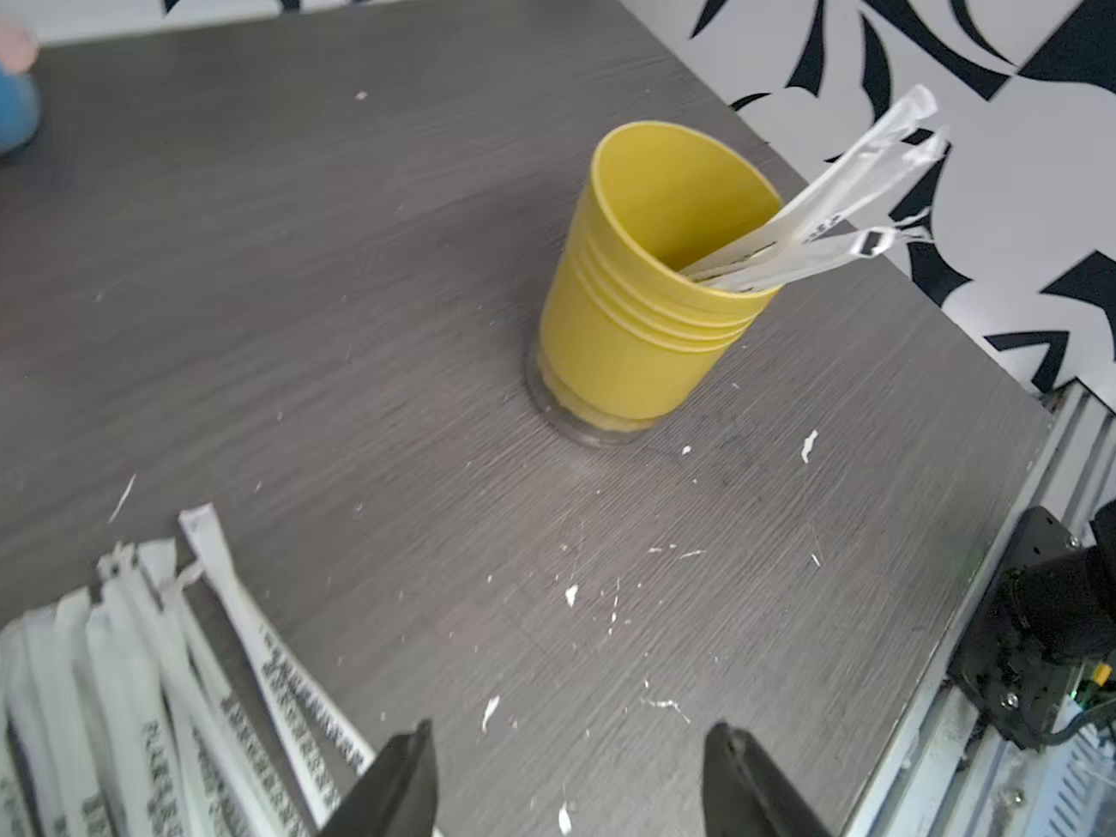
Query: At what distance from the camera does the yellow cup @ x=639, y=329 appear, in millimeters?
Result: ~288 mm
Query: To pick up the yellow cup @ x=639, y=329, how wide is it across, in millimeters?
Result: ~102 mm
